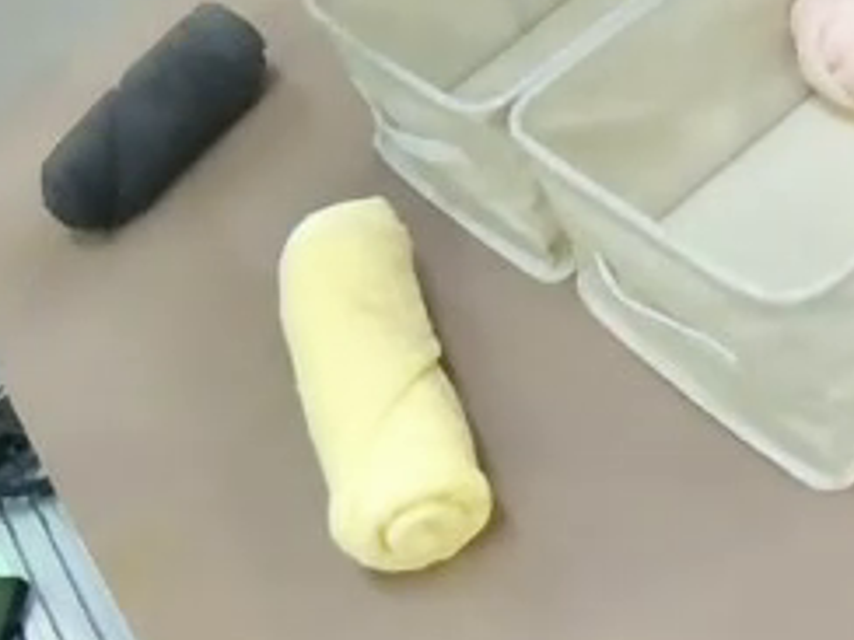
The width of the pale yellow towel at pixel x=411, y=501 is 8 cm.
